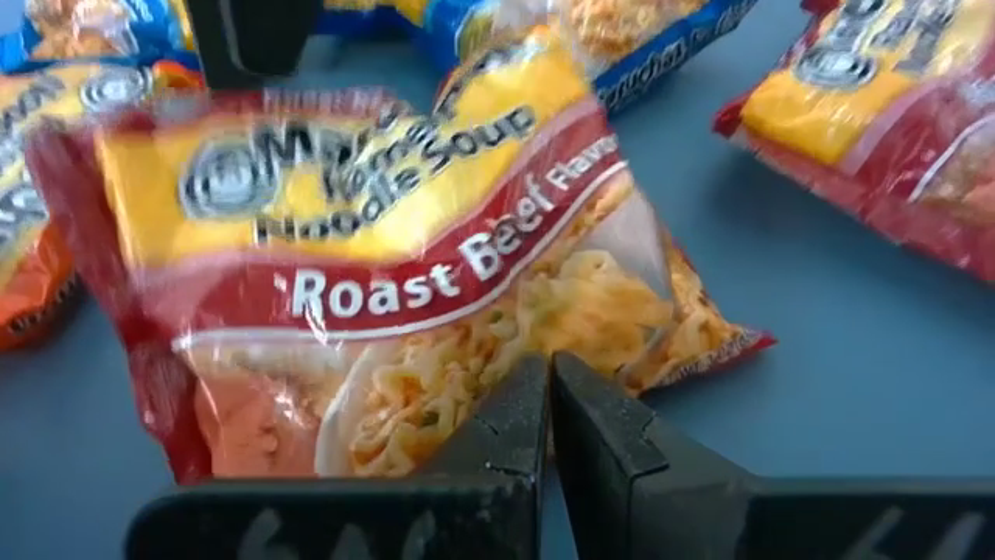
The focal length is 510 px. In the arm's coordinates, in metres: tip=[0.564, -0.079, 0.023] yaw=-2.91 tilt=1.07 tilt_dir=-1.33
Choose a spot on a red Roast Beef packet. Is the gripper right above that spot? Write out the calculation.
Red Roast Beef packet: pixel (403, 311)
Spot straight below the gripper: (548, 372)
Offset right in the picture ≈ -0.028 m
Offset up in the picture ≈ 0.002 m
Picture right, in the arm's axes = (cos(yaw), sin(yaw)) = (cos(-2.91), sin(-2.91)) = (-0.973, -0.230)
Picture up, in the arm's axes = (-sin(yaw), cos(yaw)) = (0.230, -0.973)
Move = offset right × picture right + offset up × picture up = -0.028 × (-0.973, -0.230) + 0.002 × (0.230, -0.973) = (0.028, 0.004) m
Goal = tip + move = (0.564, -0.079) + (0.028, 0.004) = (0.592, -0.075) m
Distance to move = √(0.028² + 0.004²) = 0.028 m
Lined up (within 0.02 m)? 0.028 ≥ 0.02, so no
